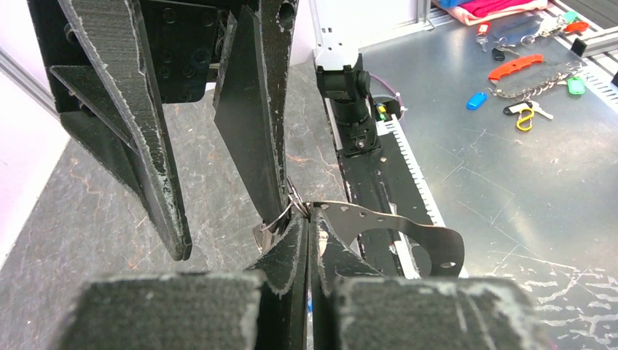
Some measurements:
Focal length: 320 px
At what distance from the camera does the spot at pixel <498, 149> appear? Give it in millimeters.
527 mm.
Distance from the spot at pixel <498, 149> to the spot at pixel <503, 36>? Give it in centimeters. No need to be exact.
34 cm.
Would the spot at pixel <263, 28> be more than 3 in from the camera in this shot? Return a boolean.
True
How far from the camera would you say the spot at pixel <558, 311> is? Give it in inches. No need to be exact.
15 in.
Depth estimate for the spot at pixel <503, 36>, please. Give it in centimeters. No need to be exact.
70 cm.
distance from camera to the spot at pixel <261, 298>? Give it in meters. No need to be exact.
0.04 m.
